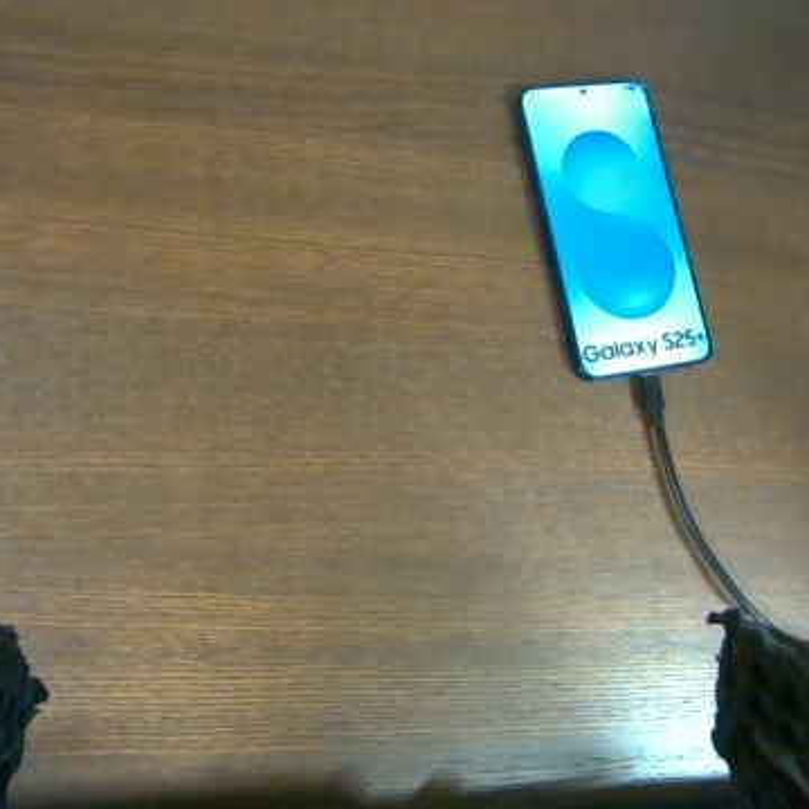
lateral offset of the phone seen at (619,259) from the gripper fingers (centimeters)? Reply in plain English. The arm's lateral step to align the jaws with the phone seen at (619,259) is 12.3 centimeters to the right.
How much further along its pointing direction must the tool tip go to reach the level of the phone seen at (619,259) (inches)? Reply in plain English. The remaining forward travel before the fingers are even with the phone seen at (619,259) is 11.7 inches.
